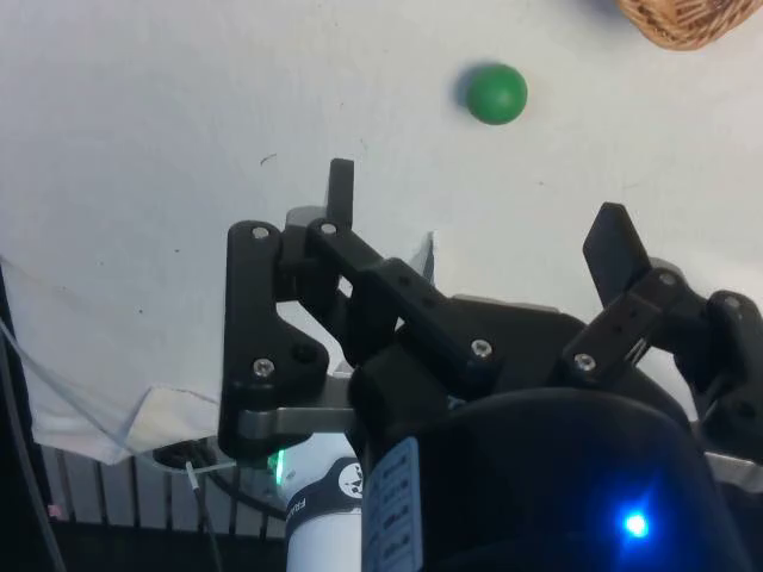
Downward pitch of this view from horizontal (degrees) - 50°
